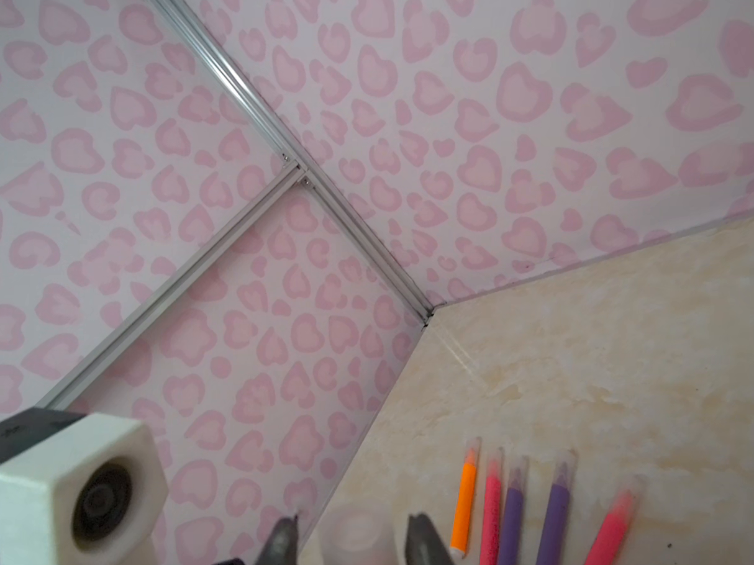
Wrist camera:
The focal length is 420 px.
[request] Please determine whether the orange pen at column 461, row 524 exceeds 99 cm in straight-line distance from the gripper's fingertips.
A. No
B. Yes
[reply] A
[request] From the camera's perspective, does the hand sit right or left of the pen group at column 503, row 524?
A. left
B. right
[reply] A
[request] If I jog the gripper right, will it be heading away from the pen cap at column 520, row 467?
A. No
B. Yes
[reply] A
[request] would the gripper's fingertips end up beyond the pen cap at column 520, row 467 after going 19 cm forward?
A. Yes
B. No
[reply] B
